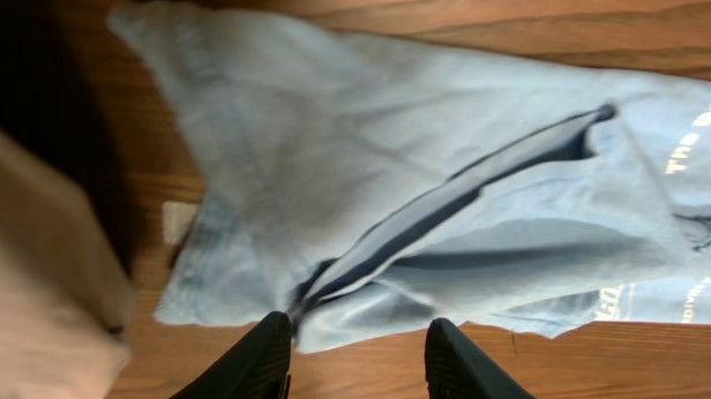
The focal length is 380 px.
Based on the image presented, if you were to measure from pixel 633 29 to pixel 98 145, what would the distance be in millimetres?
237

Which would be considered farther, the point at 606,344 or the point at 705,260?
the point at 606,344

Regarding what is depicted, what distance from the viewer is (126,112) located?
0.519 feet

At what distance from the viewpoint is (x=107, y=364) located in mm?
146

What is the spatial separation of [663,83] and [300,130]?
0.169m

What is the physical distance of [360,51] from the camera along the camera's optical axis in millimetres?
153

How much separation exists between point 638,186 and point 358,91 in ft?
0.495

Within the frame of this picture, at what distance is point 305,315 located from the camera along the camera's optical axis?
19.0cm

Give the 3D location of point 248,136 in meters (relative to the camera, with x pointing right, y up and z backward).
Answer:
(-0.046, 0.027, -0.164)

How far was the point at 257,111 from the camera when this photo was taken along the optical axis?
161 mm

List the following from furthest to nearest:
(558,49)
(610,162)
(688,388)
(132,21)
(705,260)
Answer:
(688,388)
(705,260)
(610,162)
(558,49)
(132,21)

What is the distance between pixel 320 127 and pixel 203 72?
52 millimetres

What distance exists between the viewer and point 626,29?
15.7 centimetres

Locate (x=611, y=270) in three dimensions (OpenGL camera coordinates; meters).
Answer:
(0.135, -0.038, -0.195)

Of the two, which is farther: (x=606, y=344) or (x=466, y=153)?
(x=606, y=344)

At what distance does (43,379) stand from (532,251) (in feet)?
0.718

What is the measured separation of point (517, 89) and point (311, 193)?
0.103 m

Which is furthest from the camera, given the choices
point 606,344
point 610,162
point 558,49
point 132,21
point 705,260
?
point 606,344

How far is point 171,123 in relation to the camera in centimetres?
16.3

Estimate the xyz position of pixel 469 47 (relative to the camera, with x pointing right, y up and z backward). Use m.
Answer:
(0.048, 0.064, -0.156)

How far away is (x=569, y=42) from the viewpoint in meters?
0.158

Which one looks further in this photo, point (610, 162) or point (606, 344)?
point (606, 344)

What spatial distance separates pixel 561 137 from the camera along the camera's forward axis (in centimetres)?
17.5
